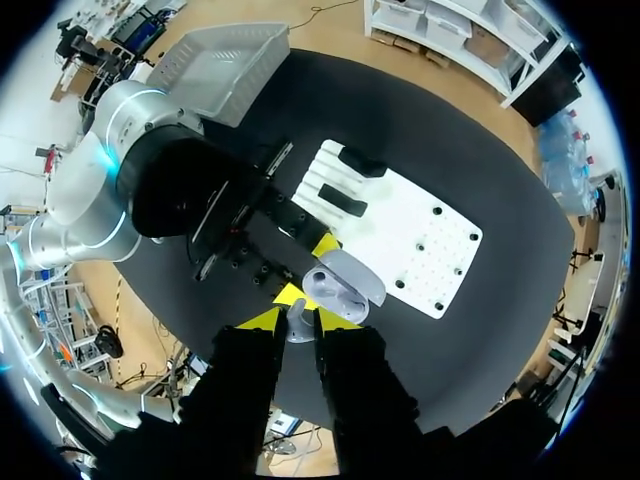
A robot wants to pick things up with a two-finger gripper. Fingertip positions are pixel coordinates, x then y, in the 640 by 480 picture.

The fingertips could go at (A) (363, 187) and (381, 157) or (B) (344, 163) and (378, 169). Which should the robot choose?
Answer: A

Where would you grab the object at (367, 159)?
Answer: [[353, 180], [368, 153]]

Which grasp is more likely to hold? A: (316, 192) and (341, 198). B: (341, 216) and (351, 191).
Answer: B

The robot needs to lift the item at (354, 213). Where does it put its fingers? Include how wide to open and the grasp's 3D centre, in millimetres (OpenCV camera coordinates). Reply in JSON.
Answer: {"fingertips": [[335, 215], [349, 189]], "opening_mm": 42, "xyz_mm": [49, -43, 288]}

